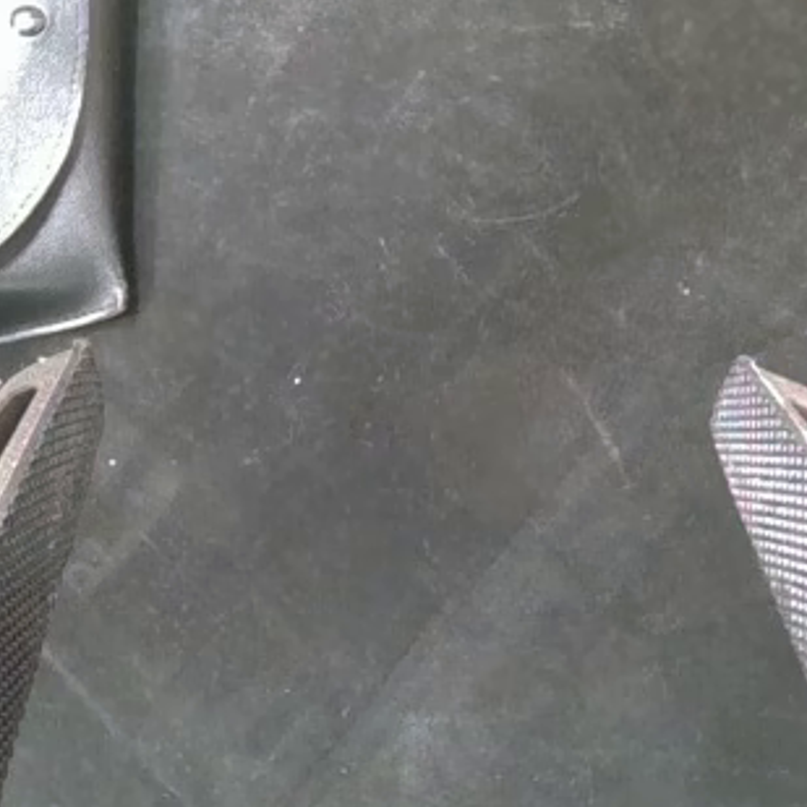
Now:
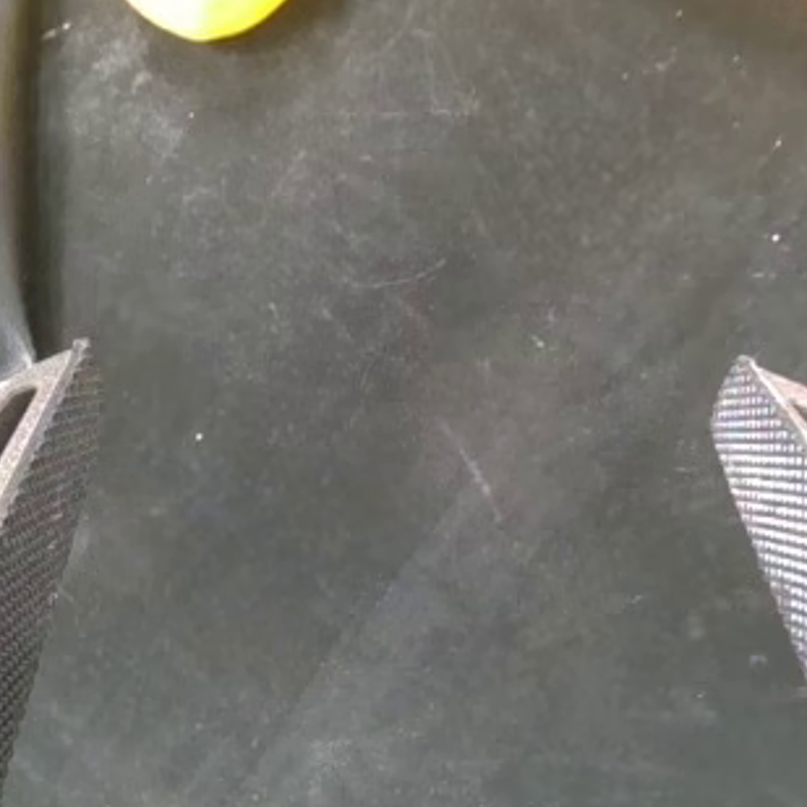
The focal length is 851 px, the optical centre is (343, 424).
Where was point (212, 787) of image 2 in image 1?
[299, 755]
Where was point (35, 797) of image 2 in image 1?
[114, 751]
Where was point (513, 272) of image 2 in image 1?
[657, 210]
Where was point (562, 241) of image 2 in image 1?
[718, 175]
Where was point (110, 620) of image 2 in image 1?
[197, 572]
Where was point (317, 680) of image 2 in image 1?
[415, 651]
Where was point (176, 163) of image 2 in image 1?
[282, 81]
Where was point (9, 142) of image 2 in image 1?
[104, 55]
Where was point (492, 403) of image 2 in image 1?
[626, 357]
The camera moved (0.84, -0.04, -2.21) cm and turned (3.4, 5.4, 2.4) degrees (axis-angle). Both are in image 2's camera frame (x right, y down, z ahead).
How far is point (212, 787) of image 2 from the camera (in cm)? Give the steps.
In image 1: (299, 755)
Lens distortion: small
With the camera's turn undone = (299, 755) rotated by (-3.4, -5.4, -2.4) degrees = (231, 821)
Shift in y = 821 - 787 = 34 px
Pixels from centre = 821 - 424 = 397 px
Depth = (focal length * move down - pixels from centre * move ahead) / shift = (851 * (-0.04) - 397 * (-2.21)) / 34 = (-34.04 - (-877.37)) / 34 = 843.33 / 34 = 24.8 cm
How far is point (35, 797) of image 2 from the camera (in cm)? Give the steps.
In image 1: (114, 751)
Lens distortion: small
With the camera's turn undone = (114, 751) rotated by (-3.4, -5.4, -2.4) degrees = (34, 833)
Shift in y = 833 - 797 = 36 px
Pixels from centre = 833 - 424 = 409 px
Depth = (focal length * move down - pixels from centre * move ahead) / shift = (851 * (-0.04) - 409 * (-2.21)) / 36 = (-34.04 - (-903.89)) / 36 = 869.85 / 36 = 24.2 cm
